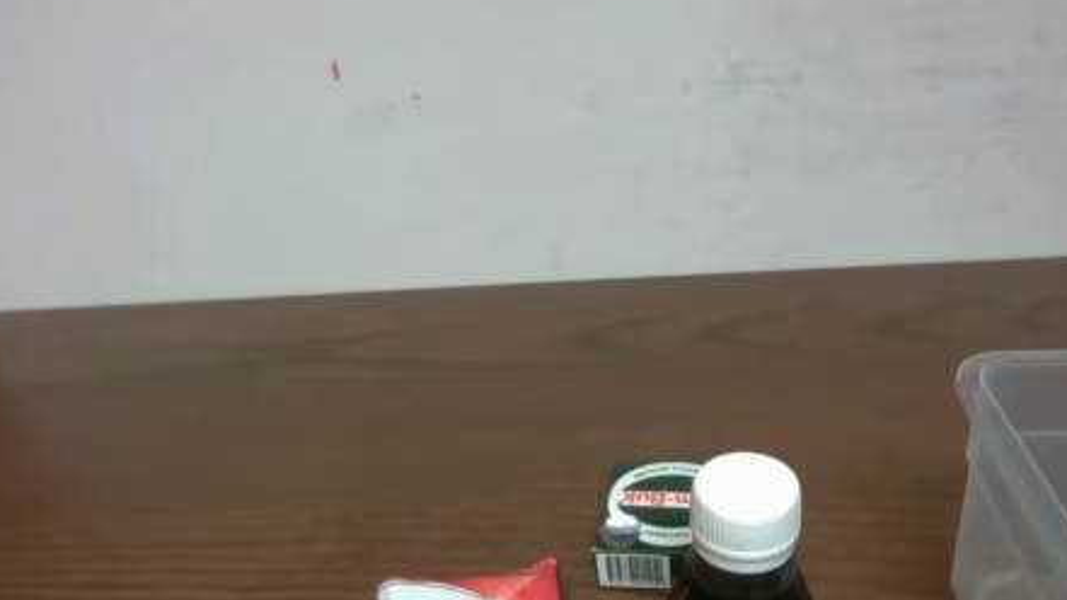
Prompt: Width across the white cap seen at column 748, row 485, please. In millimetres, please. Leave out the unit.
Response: 29

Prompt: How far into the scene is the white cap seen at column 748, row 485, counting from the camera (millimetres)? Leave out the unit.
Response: 214

